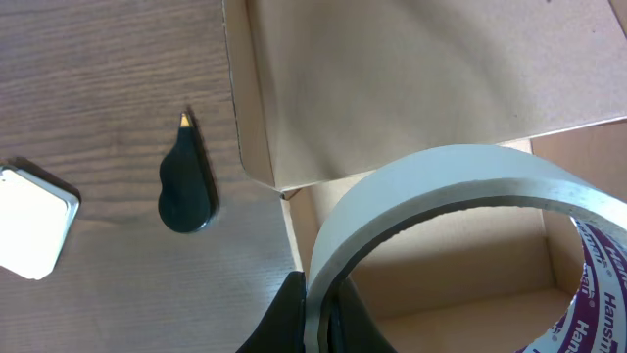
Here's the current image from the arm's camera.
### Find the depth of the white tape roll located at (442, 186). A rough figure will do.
Maybe 0.06 m.

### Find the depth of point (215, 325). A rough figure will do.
Maybe 0.28 m.

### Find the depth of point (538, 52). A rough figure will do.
Maybe 0.16 m.

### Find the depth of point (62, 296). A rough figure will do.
Maybe 0.29 m.

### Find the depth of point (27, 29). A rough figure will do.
Maybe 0.27 m.

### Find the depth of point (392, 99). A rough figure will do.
Maybe 0.17 m.

